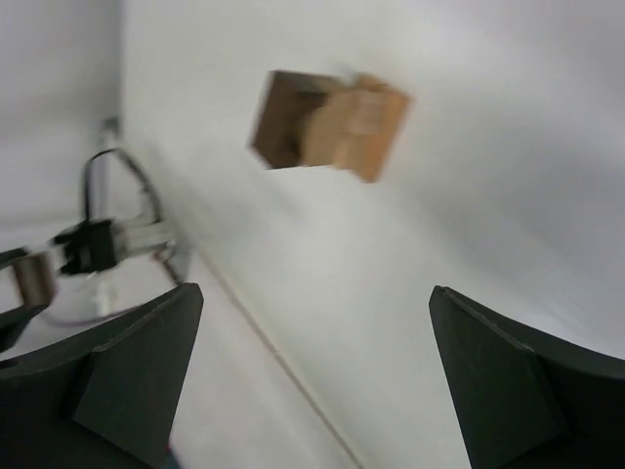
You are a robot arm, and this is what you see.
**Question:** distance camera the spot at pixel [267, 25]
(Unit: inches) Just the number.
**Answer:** 15.4

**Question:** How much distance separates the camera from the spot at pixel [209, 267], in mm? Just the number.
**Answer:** 589

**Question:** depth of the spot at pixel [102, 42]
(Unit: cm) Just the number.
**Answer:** 74.5

